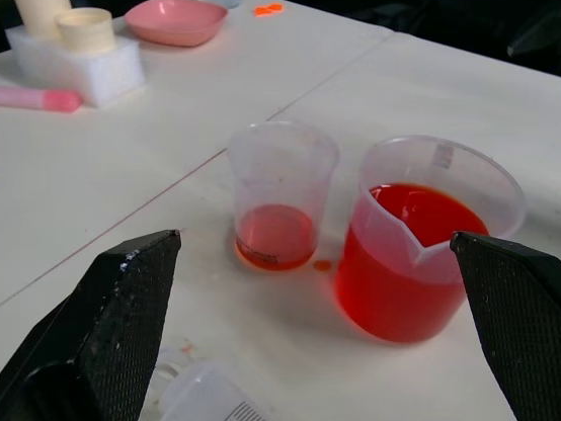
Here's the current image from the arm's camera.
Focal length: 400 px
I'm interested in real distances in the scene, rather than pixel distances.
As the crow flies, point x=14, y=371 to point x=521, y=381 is 8 centimetres.
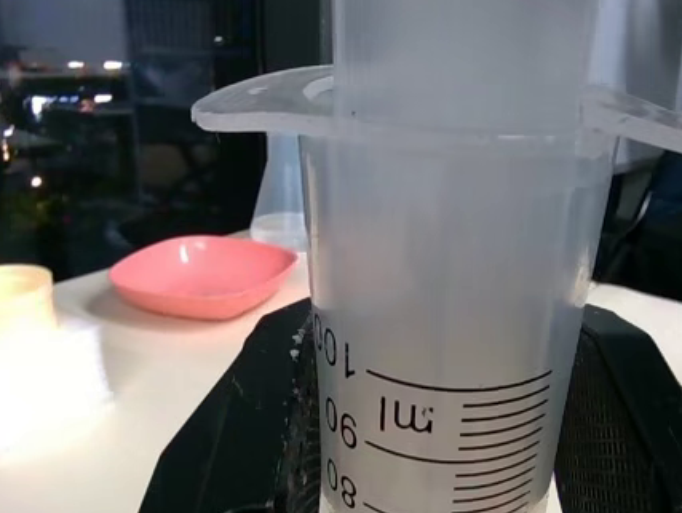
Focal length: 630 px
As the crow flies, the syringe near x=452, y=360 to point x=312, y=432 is 2 centimetres.
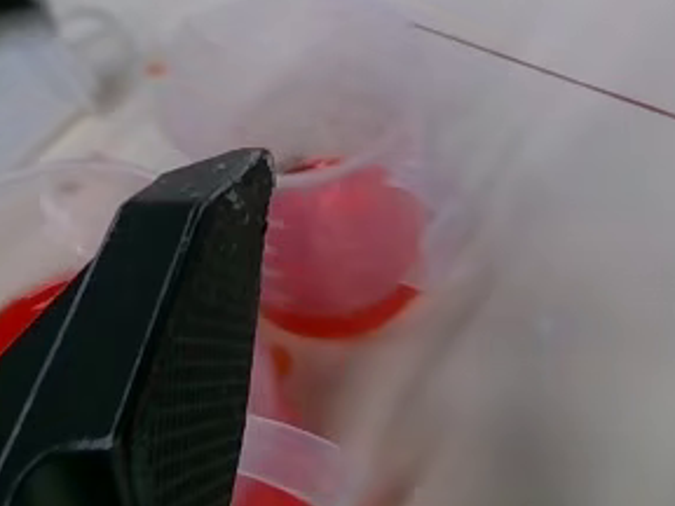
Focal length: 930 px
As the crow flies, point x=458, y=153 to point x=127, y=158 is 13 centimetres.
